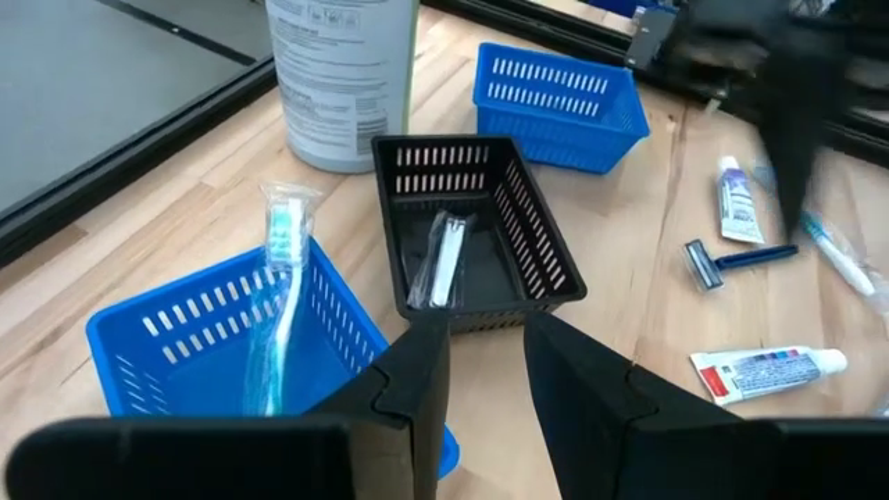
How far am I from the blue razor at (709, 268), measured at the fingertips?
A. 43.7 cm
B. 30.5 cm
B
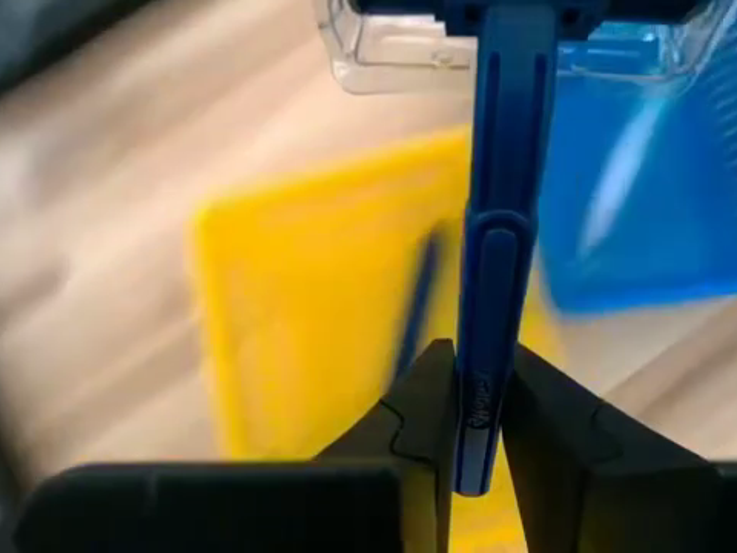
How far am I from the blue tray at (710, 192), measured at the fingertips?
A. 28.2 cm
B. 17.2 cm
B
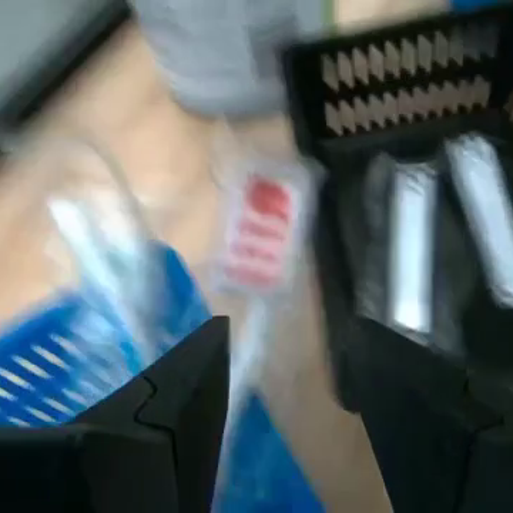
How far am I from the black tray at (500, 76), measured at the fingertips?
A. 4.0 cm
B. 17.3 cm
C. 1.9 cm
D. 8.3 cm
B
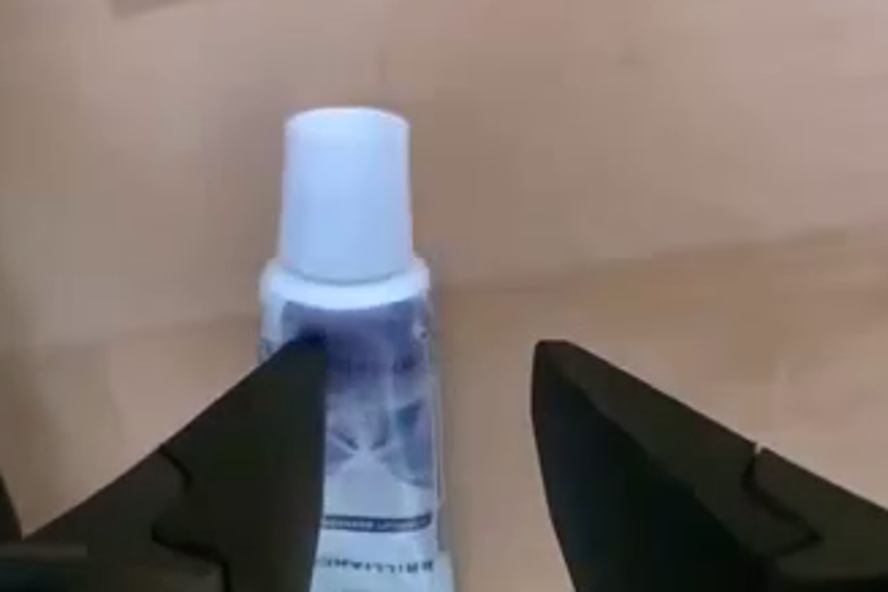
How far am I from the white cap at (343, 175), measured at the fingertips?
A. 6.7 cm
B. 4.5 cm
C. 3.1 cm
C
